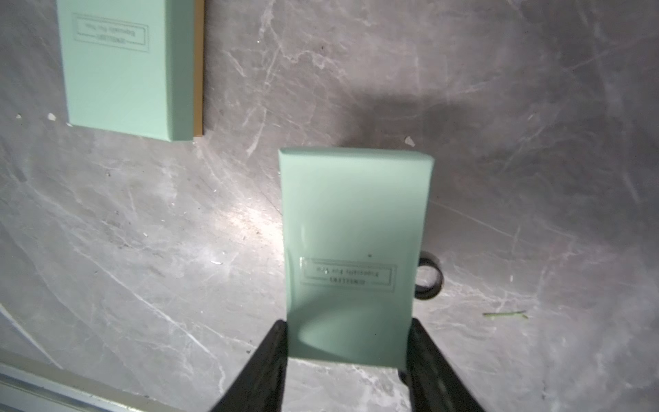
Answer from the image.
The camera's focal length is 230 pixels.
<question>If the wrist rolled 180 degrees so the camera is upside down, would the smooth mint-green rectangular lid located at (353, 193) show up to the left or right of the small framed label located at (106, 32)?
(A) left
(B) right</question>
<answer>A</answer>
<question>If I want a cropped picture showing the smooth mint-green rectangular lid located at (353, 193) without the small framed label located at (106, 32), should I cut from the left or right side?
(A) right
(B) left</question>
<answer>B</answer>
